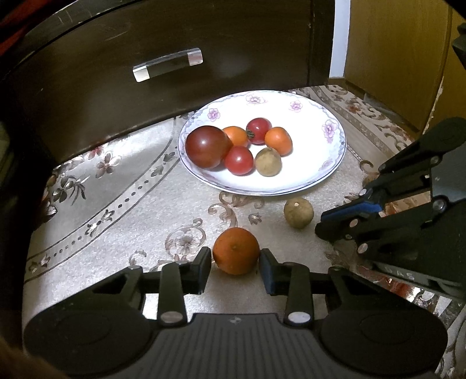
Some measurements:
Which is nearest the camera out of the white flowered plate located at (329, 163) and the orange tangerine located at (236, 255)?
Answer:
The orange tangerine.
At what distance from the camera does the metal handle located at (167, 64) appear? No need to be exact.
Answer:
22 cm.
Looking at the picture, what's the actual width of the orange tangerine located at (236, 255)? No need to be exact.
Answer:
3 cm.
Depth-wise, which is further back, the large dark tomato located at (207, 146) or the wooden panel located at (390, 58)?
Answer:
The wooden panel.
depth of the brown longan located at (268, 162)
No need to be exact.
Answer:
20 cm.
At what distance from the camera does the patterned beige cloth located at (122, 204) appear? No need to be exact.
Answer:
22 cm.
